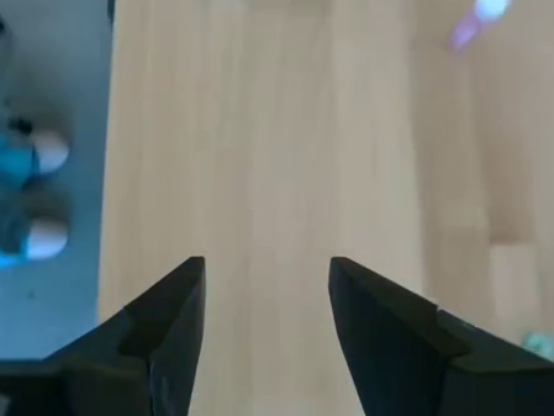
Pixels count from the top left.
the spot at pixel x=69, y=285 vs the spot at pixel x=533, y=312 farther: The spot at pixel x=69, y=285.
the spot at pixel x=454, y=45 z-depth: 43 centimetres.
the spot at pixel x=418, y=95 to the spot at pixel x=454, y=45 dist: 7 centimetres.
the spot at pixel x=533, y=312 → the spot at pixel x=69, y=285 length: 116 centimetres.
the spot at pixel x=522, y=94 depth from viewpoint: 43 centimetres.
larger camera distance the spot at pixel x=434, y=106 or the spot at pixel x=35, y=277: The spot at pixel x=35, y=277.
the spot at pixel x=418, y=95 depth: 42 centimetres.
